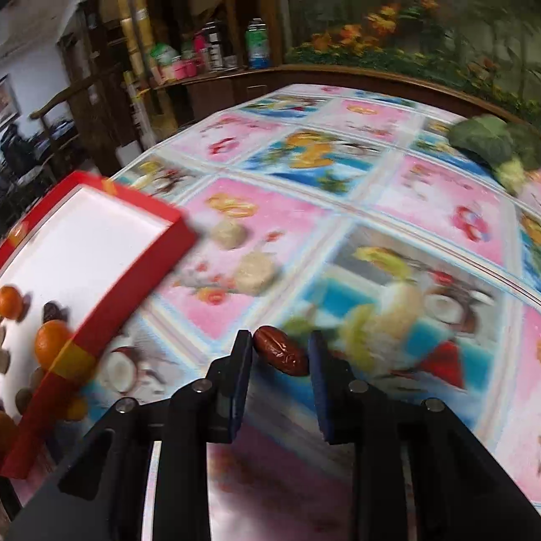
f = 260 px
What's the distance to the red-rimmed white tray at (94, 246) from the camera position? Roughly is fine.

About 7 inches.

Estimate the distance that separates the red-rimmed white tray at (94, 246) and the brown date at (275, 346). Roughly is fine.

Looks like 8 inches.

